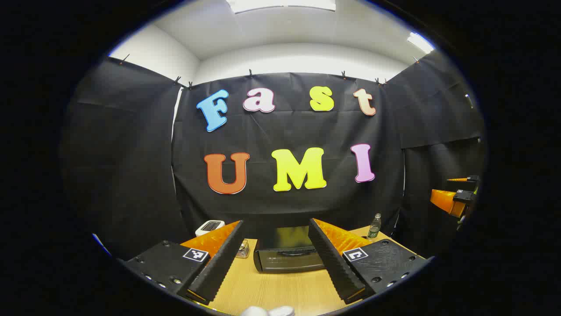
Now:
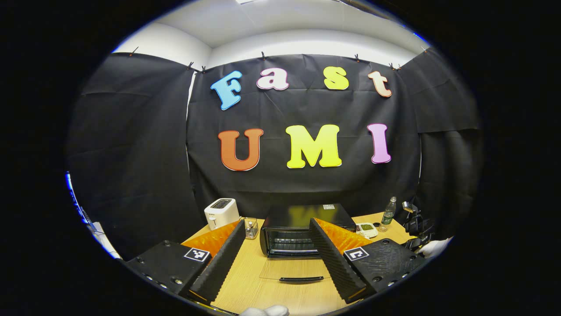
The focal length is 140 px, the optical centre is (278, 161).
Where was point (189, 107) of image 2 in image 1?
[175, 127]
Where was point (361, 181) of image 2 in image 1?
[346, 200]
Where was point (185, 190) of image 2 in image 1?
[174, 211]
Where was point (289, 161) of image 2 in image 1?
[276, 185]
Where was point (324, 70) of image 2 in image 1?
[310, 90]
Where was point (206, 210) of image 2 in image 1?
[196, 232]
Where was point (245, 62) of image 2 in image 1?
[232, 80]
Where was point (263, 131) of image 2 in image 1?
[249, 155]
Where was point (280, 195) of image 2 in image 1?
[268, 217]
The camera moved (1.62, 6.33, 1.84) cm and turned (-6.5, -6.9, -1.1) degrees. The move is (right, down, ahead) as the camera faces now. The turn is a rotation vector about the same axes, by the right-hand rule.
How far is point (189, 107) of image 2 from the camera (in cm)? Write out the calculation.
Match in image 1: (175, 127)
Lens distortion: too large to triangulate
Estimated depth ~ 80.5 cm
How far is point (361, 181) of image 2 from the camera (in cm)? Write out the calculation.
Match in image 1: (346, 200)
Lens distortion: too large to triangulate
Estimated depth ~ 72.7 cm
